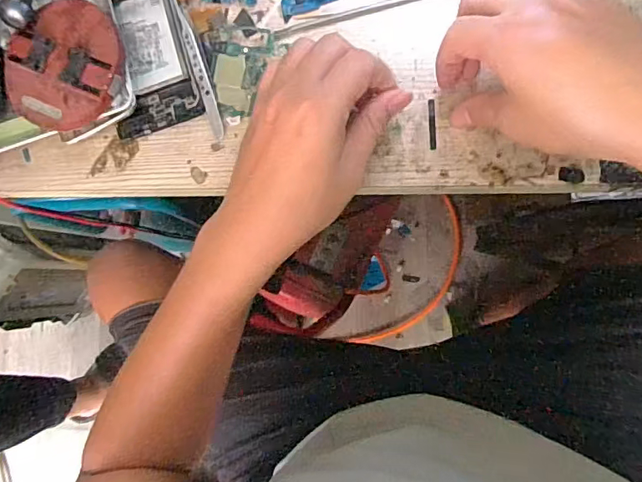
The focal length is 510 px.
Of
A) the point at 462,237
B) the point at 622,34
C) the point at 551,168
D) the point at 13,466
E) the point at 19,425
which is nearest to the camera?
the point at 622,34

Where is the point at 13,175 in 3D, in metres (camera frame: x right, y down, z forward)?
(-0.249, -0.054, 0.412)

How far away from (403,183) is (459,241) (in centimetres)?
73.9

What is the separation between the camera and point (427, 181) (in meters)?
0.362

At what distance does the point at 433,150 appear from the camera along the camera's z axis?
363 mm

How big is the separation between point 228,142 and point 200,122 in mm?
26

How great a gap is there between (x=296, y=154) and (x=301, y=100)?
0.031m

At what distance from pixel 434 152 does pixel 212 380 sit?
0.755 feet

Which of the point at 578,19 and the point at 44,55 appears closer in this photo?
the point at 578,19

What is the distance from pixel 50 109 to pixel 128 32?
83 mm

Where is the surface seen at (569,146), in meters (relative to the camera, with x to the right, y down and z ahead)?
(0.131, -0.050, 0.270)

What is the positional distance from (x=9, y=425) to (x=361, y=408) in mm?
690

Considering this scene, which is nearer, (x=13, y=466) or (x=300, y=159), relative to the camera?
(x=300, y=159)

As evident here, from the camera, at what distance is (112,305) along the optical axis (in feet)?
2.084

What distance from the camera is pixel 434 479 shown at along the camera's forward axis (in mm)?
346

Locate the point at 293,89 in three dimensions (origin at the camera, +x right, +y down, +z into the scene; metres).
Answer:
(-0.016, -0.090, 0.305)

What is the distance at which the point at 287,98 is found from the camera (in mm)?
303

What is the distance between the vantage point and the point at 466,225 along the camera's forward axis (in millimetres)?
1067

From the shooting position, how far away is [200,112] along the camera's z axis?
38.8 centimetres

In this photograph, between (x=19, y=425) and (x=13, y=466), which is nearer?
(x=19, y=425)

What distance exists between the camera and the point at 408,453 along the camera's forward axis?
0.401 meters

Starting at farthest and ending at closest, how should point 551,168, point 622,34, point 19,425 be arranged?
1. point 19,425
2. point 551,168
3. point 622,34

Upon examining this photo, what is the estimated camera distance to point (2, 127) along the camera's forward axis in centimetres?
38.7
